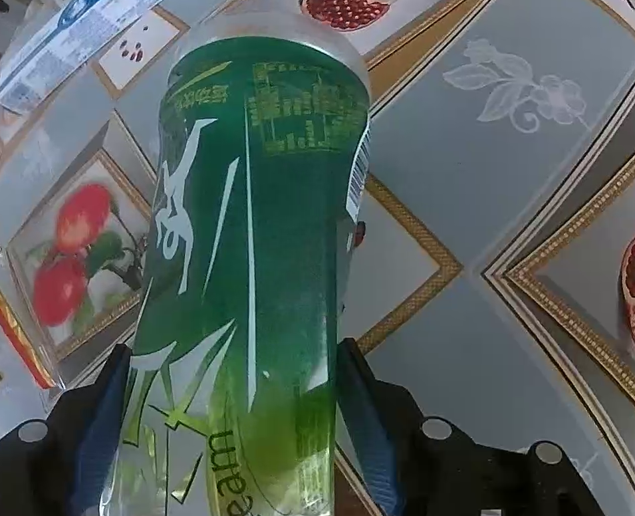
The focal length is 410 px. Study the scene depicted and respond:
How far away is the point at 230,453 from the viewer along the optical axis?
83mm

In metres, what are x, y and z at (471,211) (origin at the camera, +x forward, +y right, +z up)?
(0.137, 0.055, 0.016)

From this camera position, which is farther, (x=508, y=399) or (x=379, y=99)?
(x=379, y=99)

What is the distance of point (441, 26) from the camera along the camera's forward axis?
0.518 ft

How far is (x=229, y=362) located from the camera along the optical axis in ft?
0.29

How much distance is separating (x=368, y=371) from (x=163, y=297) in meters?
0.05

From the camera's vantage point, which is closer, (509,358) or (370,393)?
(370,393)

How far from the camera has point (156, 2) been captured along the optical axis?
0.779 ft

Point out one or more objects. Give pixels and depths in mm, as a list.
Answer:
- carton (104, 12): 222 mm
- green label (257, 238): 93 mm

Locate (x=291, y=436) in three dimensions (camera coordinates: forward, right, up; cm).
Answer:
(8.8, -0.5, -4.1)

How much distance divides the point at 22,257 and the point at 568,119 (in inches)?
12.07

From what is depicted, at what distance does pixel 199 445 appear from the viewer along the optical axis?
0.08 m

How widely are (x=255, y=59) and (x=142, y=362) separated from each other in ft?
0.28

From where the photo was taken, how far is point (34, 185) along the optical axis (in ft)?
0.76

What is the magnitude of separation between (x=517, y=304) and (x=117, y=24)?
301 millimetres

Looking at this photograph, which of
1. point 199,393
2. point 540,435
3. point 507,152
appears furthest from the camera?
point 507,152

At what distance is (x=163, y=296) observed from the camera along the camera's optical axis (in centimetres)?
9.3

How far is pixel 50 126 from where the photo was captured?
245 millimetres
